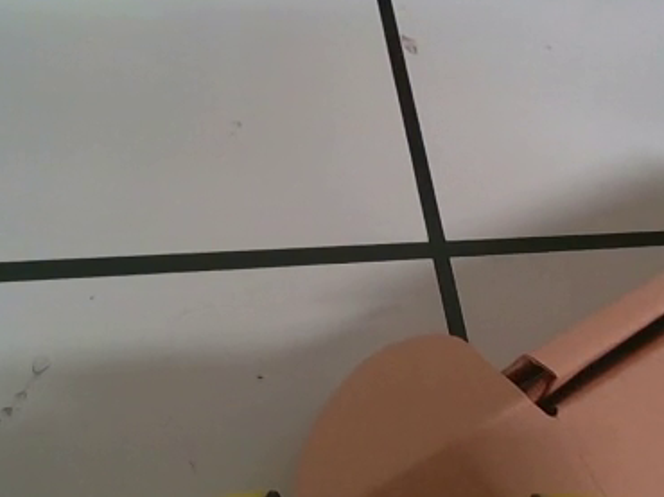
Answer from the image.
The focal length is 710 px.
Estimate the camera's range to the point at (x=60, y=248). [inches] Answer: about 5.4 inches
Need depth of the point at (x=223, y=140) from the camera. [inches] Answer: about 6.1 inches
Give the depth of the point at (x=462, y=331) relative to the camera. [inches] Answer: about 5.8 inches
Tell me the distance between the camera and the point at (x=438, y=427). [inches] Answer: about 3.9 inches
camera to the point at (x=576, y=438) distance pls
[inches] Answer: about 3.9 inches
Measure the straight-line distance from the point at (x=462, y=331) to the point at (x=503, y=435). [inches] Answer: about 2.0 inches
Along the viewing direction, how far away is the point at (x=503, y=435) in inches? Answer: about 3.8 inches
